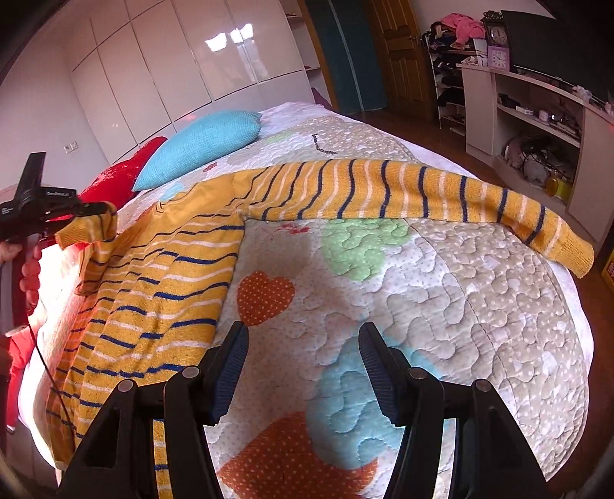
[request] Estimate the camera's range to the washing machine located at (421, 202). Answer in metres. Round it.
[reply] Washing machine not found
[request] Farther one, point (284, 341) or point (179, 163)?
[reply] point (179, 163)
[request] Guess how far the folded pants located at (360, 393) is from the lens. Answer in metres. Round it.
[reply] Not in the image
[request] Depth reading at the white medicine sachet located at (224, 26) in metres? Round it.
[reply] White medicine sachet not visible
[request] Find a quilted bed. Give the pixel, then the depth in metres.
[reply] (441, 292), 0.15 meters
